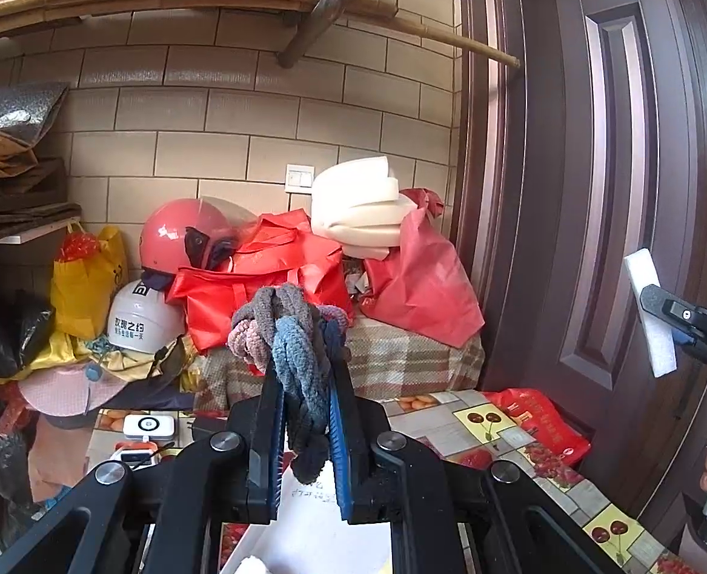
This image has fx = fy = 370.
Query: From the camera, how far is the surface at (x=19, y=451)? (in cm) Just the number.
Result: 59.2
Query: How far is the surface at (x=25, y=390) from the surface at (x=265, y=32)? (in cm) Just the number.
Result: 120.9
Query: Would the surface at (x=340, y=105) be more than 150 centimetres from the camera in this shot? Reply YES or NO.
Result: NO
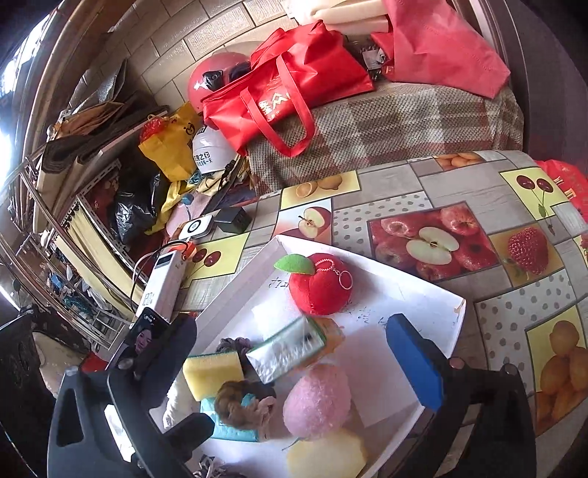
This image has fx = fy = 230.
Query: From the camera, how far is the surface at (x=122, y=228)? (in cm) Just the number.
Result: 76.5
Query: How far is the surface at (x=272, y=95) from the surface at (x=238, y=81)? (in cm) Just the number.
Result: 9.8
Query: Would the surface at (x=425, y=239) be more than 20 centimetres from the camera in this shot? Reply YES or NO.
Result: YES
